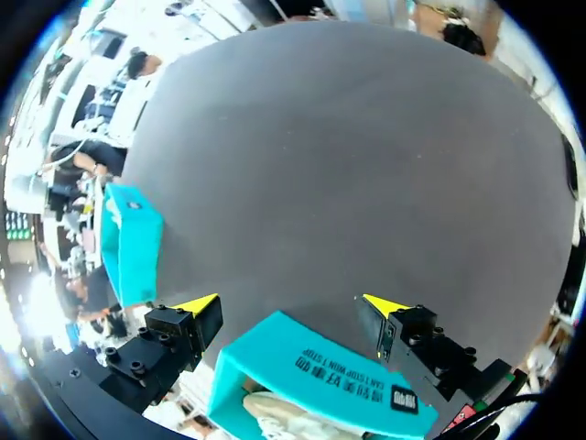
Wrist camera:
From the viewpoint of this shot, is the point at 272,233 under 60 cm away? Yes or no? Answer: yes
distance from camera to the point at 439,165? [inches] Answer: 8.1 in
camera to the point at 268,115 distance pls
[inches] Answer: 12.8 in
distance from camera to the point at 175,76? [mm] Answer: 542 mm
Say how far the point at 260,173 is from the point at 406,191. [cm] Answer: 23.8 cm
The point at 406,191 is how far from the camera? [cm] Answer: 23.0 cm
